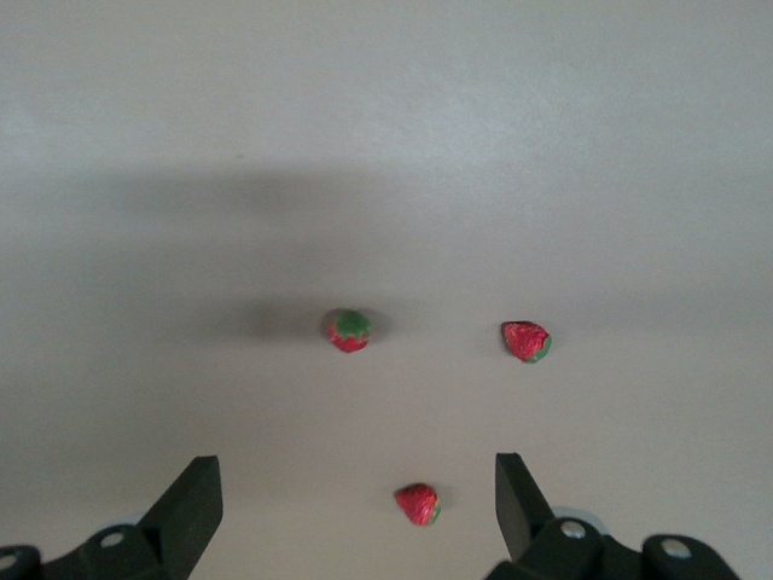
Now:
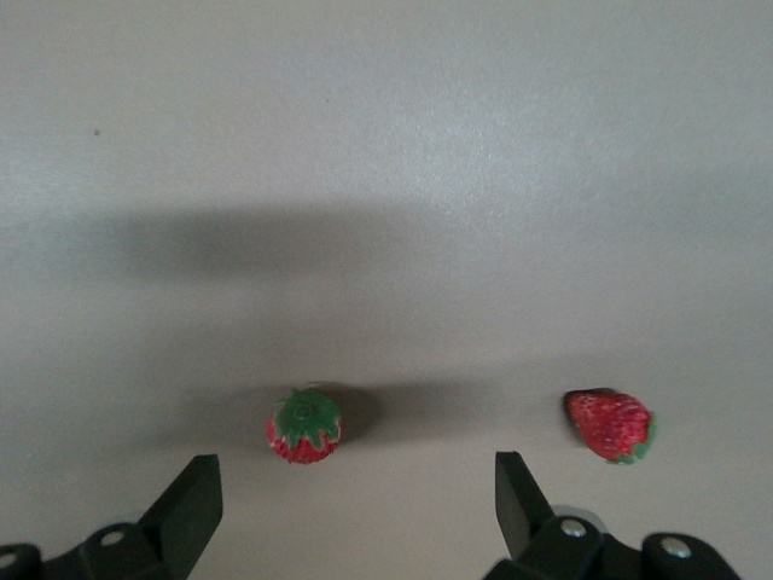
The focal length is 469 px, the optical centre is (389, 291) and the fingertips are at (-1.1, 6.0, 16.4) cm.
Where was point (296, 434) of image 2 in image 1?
[347, 333]
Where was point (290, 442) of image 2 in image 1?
[343, 338]
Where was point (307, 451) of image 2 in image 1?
[351, 344]
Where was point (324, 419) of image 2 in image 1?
[362, 326]
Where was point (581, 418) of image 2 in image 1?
[509, 336]
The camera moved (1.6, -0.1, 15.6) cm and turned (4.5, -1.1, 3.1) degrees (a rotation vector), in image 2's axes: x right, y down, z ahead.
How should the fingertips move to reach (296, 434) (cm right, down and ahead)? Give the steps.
Match in image 1: (347, 333)
Lens distortion: small
Without the rotation = (347, 333) rotated by (-4.5, 1.1, -3.1) degrees = (359, 372)
Disparity in x = 359 - 296 = 63 px
Pixels from centre = 359 - 389 = -30 px
Depth = (focal length * move right - pixels from centre * move ahead) / disparity = (469 * 1.6 - (-30) * 15.6) / 63 = (750.4 - (-468)) / 63 = 1218.4 / 63 = 19.3 cm
Right of the camera = (x - centre x) * depth / focal length = (296 - 389) * 19.3 / 469 = -3.8 cm
Down from the camera = (y - centre y) * depth / focal length = (434 - 291) * 19.3 / 469 = 5.9 cm
Offset = (right, down, depth) - fingertips = (-3.8, 5.9, 19.3) - (-1.1, 6.0, 16.4) = (-2.7, -0.1, 2.9) cm
Between the fingers? no
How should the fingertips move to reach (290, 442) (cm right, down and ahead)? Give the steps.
Match in image 1: (343, 338)
Lens distortion: small
Without the rotation = (343, 338) rotated by (-4.5, 1.1, -3.1) degrees = (355, 378)
Disparity in x = 355 - 290 = 65 px
Pixels from centre = 355 - 389 = -34 px
Depth = (focal length * move right - pixels from centre * move ahead) / disparity = (469 * 1.6 - (-34) * 15.6) / 65 = (750.4 - (-530.4)) / 65 = 1280.8 / 65 = 19.7 cm
Right of the camera = (x - centre x) * depth / focal length = (290 - 389) * 19.7 / 469 = -4.2 cm
Down from the camera = (y - centre y) * depth / focal length = (442 - 291) * 19.7 / 469 = 6.3 cm
Offset = (right, down, depth) - fingertips = (-4.2, 6.3, 19.7) - (-1.1, 6.0, 16.4) = (-3.1, 0.3, 3.3) cm
Between the fingers? no
